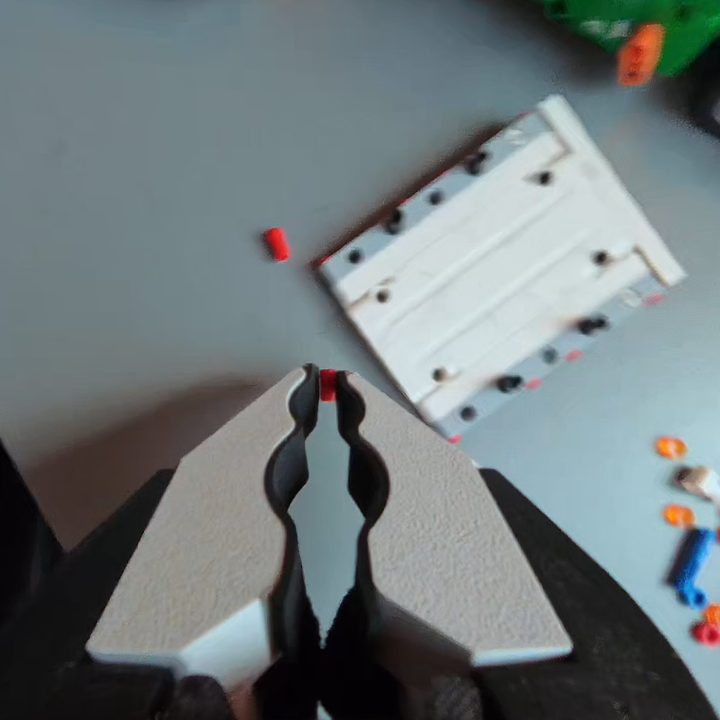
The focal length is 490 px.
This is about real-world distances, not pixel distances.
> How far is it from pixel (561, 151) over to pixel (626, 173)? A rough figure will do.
4 centimeters
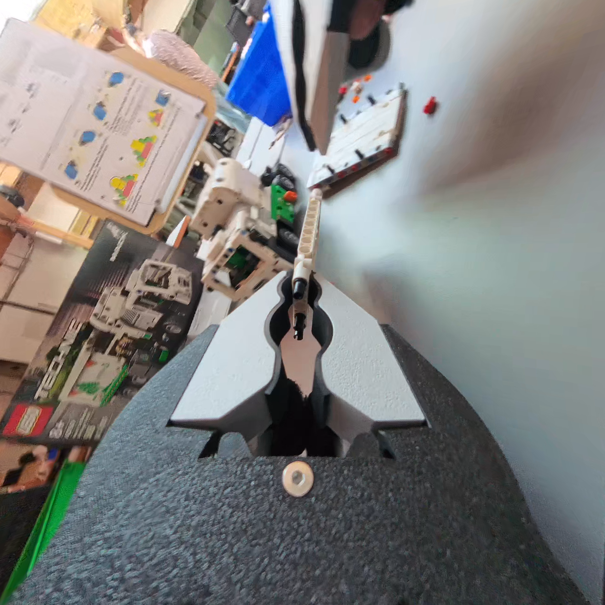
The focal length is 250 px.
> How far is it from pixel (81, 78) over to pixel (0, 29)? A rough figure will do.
20 centimeters
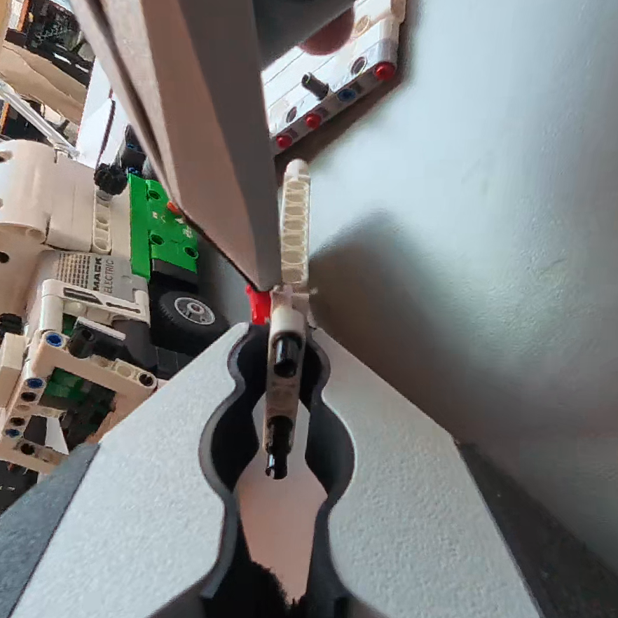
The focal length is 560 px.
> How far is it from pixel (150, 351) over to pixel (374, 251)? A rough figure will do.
9 centimeters
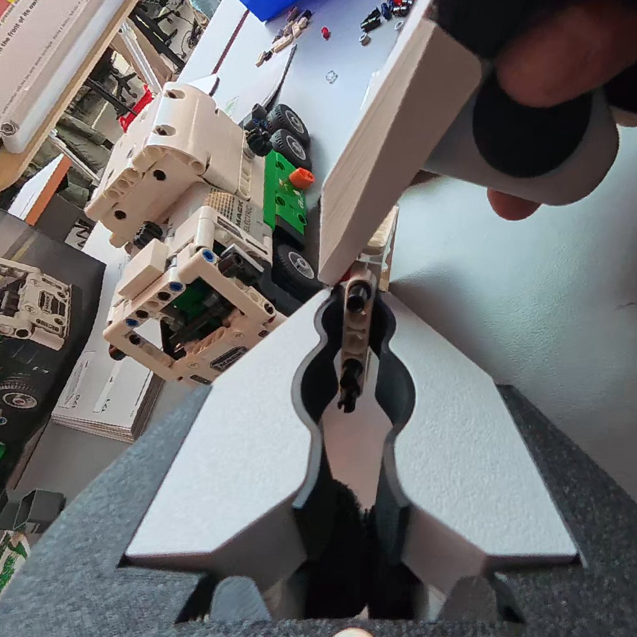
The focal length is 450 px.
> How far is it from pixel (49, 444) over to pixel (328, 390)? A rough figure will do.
39 centimeters
